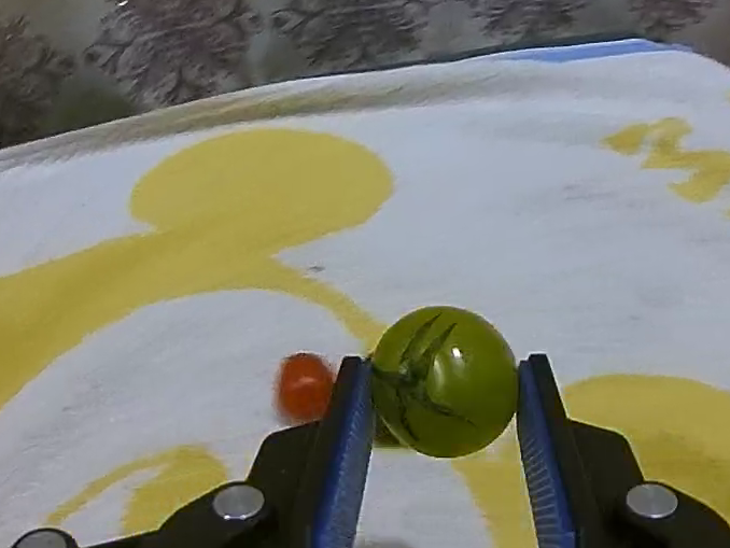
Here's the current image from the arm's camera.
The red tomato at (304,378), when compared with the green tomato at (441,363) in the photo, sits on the left.
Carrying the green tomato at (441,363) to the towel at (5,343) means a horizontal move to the left in the frame.
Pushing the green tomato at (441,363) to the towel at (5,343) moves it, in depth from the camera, farther
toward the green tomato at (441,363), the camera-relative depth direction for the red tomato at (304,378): closer
